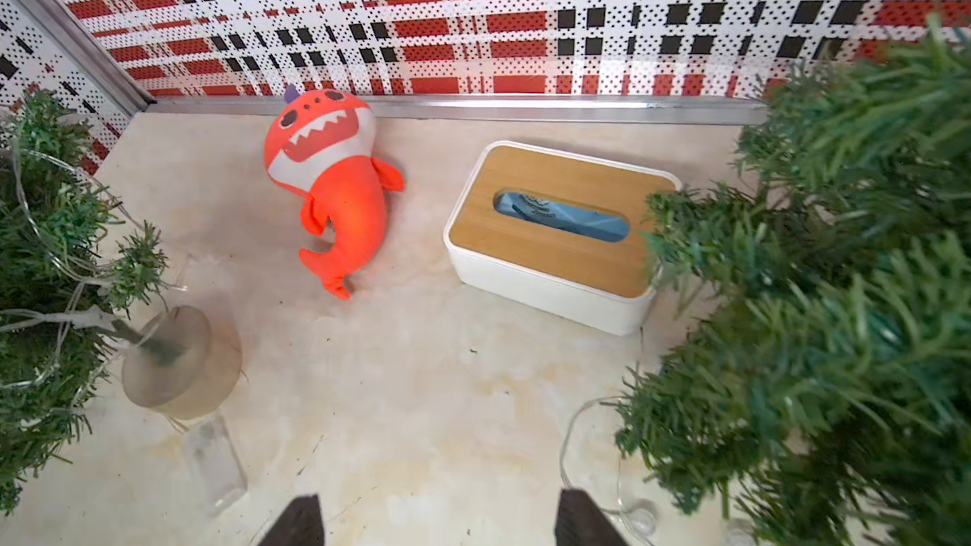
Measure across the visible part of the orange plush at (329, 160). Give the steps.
Actual size ~ 18.3 cm
Edge pixels: (303, 93), (368, 261)
Size in pixels = sqrt((368 - 303)**2 + (261 - 93)**2) = 180 px
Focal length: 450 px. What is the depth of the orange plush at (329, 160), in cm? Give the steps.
Depth = focal length * actual size / size in pixels = 450 * 18.3 / 180 = 45.8 cm
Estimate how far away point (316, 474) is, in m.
0.393
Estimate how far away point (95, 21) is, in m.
0.652
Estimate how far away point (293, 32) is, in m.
0.598
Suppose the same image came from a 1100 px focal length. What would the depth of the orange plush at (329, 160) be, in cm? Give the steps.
Depth = focal length * actual size / size in pixels = 1100 * 18.3 / 180 = 111.8 cm
